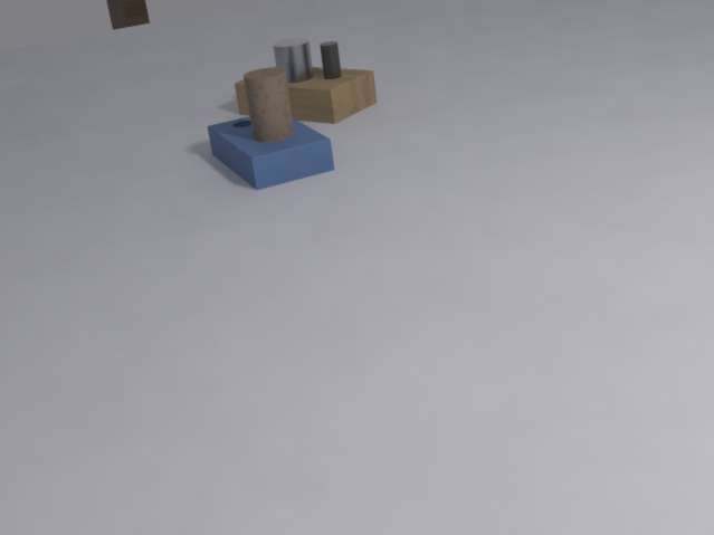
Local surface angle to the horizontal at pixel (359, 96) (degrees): 90
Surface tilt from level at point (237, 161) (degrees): 90
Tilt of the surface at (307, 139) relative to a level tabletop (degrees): 2
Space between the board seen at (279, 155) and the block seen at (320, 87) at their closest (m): 0.034
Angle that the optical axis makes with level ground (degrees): 25
